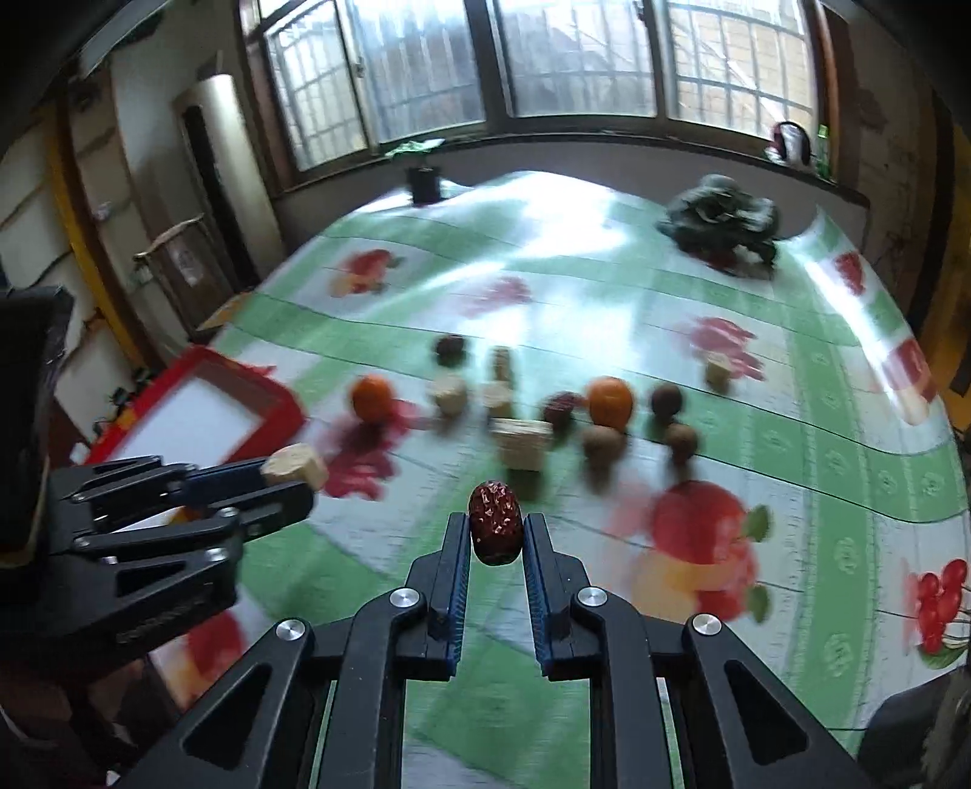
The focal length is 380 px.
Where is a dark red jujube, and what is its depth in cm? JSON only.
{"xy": [495, 530], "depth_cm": 11.3}
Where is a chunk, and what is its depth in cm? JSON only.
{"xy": [296, 466], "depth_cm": 15.3}
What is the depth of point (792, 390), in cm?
21.5
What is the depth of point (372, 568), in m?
0.178
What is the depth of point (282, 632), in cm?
6.3
